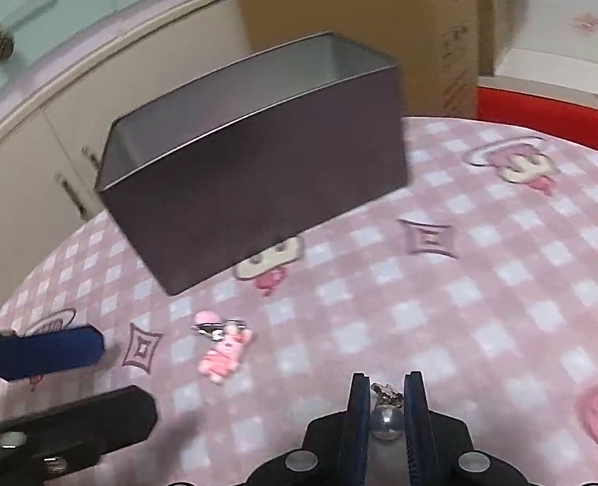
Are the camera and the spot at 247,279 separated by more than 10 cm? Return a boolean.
True
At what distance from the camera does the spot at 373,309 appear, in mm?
155
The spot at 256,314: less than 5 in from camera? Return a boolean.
False
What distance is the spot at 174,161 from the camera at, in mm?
155
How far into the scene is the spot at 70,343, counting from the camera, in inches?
6
